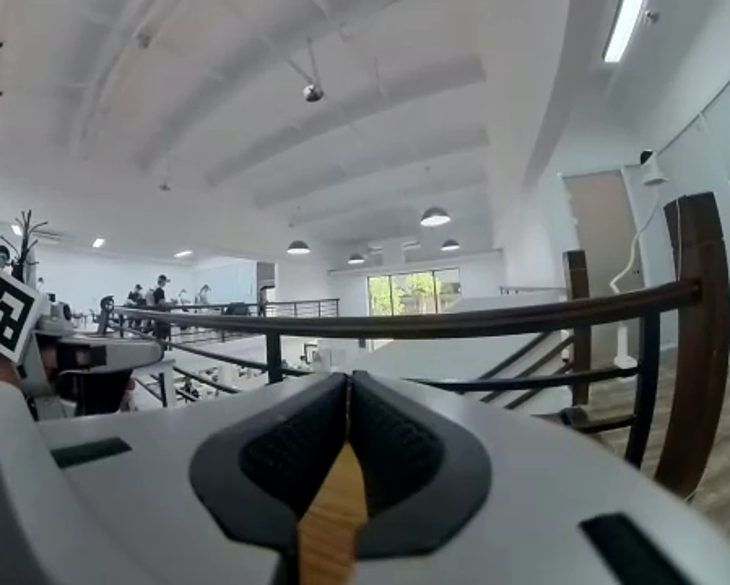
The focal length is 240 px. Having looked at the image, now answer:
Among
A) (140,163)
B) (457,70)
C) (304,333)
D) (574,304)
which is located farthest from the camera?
(140,163)

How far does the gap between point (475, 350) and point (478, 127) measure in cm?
352.0

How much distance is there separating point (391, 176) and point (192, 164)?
4.012m

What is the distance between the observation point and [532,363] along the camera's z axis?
6.249 ft

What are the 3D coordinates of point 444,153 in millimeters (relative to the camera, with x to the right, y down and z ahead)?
(1438, -2407, 3787)

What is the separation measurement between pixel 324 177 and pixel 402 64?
2904 millimetres

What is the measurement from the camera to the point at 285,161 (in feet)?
13.288

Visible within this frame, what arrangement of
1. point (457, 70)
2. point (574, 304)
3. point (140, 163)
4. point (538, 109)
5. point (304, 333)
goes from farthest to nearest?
1. point (140, 163)
2. point (457, 70)
3. point (538, 109)
4. point (304, 333)
5. point (574, 304)

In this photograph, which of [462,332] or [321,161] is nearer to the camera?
[462,332]

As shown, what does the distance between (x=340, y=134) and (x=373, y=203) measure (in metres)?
2.385

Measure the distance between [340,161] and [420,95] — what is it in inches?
80.41

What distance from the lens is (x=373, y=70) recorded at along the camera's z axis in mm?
2233

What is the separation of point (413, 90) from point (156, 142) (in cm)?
415.8

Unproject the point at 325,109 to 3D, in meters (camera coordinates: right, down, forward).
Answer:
(-0.554, -2.615, 2.908)

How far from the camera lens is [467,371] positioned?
83.70 inches

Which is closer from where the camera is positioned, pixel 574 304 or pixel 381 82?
pixel 574 304

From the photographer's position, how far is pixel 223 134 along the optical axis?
3.069 meters

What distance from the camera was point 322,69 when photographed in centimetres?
214.4

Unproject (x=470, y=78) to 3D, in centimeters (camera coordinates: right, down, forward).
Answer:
(141.9, -269.5, 231.5)

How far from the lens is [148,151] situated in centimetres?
295.4

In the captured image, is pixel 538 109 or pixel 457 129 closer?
pixel 538 109

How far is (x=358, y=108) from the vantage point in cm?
286.2

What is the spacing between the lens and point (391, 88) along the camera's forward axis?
256.5 centimetres
